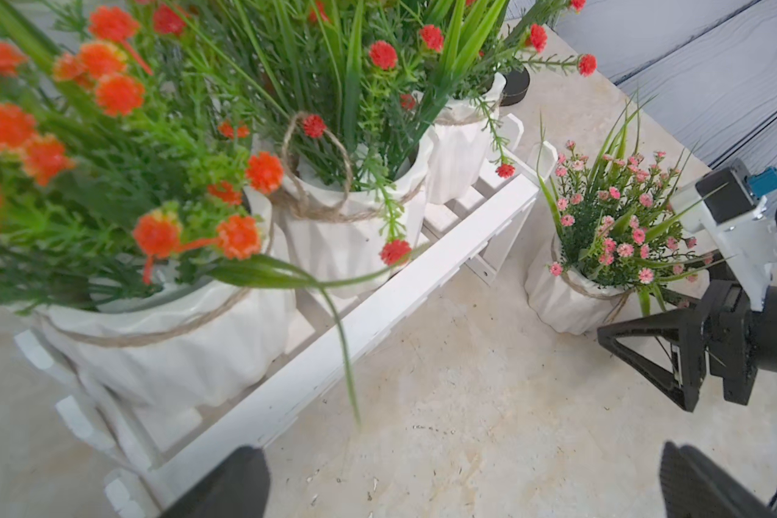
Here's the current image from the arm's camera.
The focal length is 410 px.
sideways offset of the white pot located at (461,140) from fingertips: 0.3 inches to the right.
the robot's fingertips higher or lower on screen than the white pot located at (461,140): Lower.
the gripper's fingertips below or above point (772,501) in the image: Above.
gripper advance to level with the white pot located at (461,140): 7.0 inches.
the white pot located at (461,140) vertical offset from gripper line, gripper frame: 0.7 inches up.
